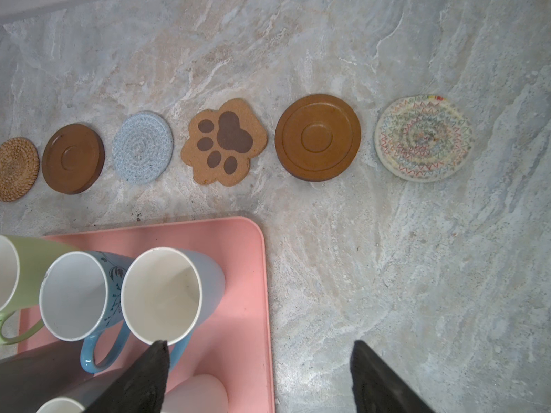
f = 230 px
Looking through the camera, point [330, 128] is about 32 cm away.
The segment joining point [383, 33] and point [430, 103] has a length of 12 cm.
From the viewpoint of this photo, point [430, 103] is 32 cm away.
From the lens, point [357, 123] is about 32 cm away.
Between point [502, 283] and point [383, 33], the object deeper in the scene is point [383, 33].
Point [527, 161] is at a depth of 30 cm.
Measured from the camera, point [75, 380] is 27 cm away.
